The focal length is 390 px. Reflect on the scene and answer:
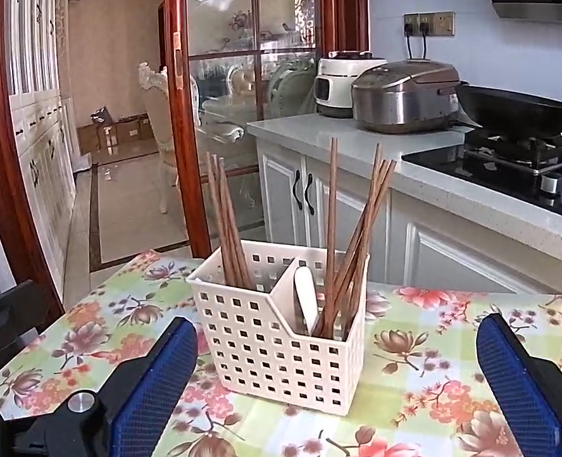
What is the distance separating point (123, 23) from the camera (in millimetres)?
4920

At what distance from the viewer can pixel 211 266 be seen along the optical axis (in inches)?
14.86

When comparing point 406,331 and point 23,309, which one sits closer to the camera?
point 23,309

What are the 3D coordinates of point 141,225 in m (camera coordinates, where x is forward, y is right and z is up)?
(2.756, -1.032, 0.017)

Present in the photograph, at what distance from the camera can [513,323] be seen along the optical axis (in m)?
0.438

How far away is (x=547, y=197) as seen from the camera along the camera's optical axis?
1.857 ft

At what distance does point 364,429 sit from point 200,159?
1.387 meters

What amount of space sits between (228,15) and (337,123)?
0.656 metres

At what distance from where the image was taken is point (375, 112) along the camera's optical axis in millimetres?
1072

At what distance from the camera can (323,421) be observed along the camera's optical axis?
1.165 ft

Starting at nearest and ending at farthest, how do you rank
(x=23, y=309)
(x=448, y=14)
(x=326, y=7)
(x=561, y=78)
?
(x=23, y=309) → (x=561, y=78) → (x=448, y=14) → (x=326, y=7)

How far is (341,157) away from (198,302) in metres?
0.670

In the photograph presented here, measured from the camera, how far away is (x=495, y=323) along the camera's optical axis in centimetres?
10.3

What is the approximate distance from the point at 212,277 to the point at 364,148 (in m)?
0.694

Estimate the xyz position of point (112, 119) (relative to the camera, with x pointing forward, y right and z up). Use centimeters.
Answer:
(541.6, -260.2, 160.6)

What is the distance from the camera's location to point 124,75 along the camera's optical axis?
5.240 metres

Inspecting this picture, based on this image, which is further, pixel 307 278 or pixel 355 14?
pixel 355 14

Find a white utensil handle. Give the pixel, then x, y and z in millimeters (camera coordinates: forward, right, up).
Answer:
[305,292], at (368, 22, -60)
